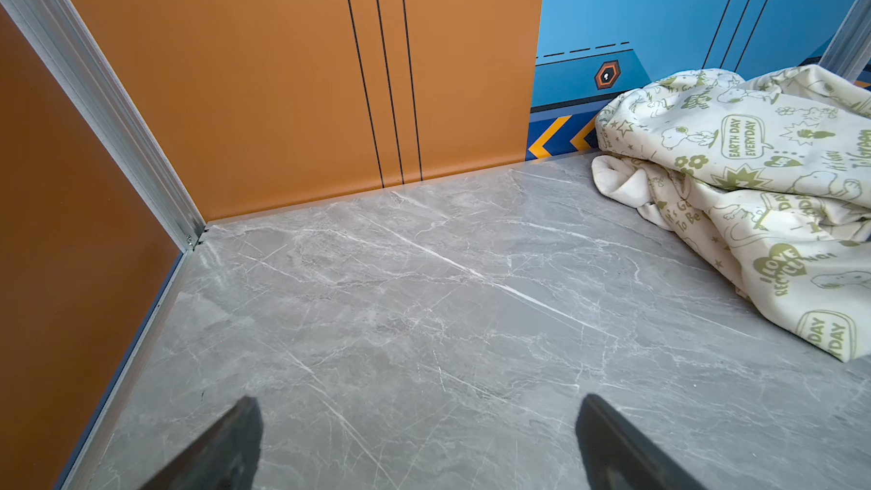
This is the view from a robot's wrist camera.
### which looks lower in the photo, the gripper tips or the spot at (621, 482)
The spot at (621, 482).

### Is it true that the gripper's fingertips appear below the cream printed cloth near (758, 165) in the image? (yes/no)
Yes.

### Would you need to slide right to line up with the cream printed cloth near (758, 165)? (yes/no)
Yes.

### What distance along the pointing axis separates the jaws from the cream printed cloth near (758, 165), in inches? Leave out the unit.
10.0

